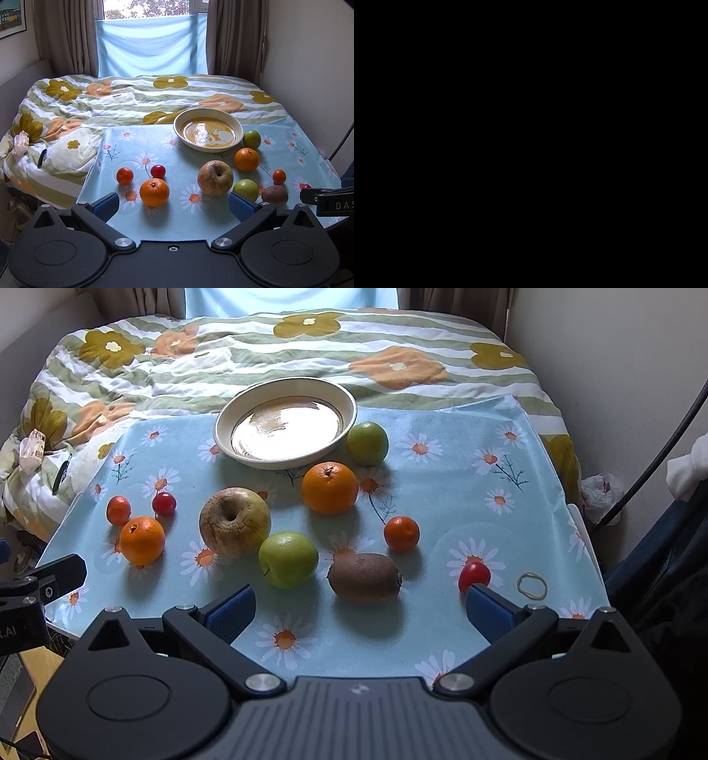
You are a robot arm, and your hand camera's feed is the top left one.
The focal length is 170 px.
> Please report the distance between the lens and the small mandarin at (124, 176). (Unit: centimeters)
34.6 cm, roughly.
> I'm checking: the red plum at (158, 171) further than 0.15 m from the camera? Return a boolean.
True
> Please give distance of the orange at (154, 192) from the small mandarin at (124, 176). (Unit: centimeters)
The distance is about 8.7 cm.
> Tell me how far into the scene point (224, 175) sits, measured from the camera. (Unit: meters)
0.310 m, roughly.
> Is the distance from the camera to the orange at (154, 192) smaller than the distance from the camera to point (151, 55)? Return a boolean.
True
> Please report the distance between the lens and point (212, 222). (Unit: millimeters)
291 mm, roughly.
